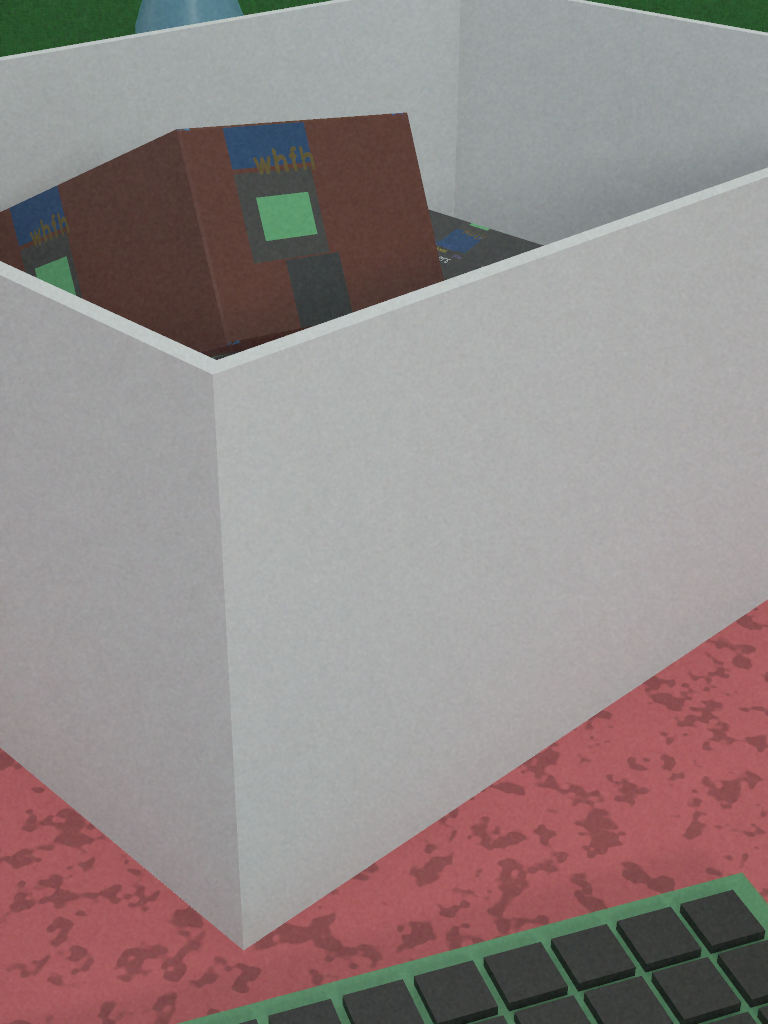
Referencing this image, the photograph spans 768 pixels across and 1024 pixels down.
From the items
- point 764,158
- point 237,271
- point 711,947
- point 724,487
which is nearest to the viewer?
point 711,947

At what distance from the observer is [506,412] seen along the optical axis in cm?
40.2

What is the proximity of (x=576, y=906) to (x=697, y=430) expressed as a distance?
0.513 feet

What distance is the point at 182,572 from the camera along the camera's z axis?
35.9 centimetres

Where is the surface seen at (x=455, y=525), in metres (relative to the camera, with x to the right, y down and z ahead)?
(0.019, 0.004, 0.403)

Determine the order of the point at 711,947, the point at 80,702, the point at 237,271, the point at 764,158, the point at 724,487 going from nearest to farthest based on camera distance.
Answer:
the point at 711,947, the point at 80,702, the point at 237,271, the point at 724,487, the point at 764,158

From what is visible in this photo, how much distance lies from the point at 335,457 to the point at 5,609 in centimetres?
13.6

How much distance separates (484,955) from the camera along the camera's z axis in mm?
384

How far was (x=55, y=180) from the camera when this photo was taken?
2.037ft

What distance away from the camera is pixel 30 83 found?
0.597 metres

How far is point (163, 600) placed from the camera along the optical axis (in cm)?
37.0

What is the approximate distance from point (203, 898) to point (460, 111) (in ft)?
1.611

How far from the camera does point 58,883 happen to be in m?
0.426

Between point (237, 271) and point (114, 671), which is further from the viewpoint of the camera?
point (237, 271)

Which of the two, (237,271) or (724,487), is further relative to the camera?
(724,487)

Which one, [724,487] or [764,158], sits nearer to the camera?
[724,487]

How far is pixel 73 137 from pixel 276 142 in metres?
0.184

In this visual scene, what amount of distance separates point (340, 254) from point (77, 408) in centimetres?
14.1

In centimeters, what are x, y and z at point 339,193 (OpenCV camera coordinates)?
(-1.4, -10.3, 48.4)

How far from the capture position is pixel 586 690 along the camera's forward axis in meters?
0.487

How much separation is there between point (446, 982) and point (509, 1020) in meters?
0.018

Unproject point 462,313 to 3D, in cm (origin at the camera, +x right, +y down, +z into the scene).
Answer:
(2.0, -5.0, 37.4)

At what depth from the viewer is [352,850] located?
424 mm
